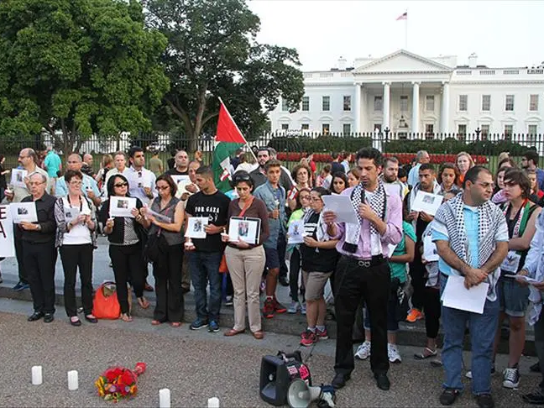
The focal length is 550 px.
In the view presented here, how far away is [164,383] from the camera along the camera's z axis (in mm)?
5415

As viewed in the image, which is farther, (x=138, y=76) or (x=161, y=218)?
(x=138, y=76)

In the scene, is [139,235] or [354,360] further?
[139,235]

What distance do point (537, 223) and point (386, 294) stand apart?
1.46 m

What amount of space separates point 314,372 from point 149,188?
417cm

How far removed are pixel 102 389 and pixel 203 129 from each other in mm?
50494

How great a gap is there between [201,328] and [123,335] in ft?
3.16

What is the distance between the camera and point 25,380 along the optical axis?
217 inches

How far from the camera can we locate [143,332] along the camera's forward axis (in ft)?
22.7

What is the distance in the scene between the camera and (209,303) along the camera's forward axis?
6915 mm

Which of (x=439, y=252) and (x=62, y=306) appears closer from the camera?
(x=439, y=252)

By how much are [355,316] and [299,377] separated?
3.41 feet

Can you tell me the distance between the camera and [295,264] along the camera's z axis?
7.11 m

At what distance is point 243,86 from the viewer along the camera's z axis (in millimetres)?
50156

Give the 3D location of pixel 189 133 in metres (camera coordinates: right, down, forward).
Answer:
(-7.85, -6.73, 51.74)

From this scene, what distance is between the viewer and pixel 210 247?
6.73 m

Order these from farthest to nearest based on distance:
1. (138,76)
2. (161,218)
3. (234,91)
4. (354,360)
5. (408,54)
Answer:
(408,54)
(234,91)
(138,76)
(161,218)
(354,360)

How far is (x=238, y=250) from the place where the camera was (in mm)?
6507

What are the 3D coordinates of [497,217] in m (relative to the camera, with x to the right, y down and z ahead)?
(1.92, 0.12, 4.69)

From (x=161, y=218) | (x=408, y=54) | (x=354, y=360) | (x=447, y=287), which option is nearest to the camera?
(x=447, y=287)

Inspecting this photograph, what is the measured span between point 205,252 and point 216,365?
1474 mm

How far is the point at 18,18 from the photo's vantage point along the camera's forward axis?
30.4 metres

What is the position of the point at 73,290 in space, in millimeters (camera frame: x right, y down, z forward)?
(-2633, 1152, 7210)
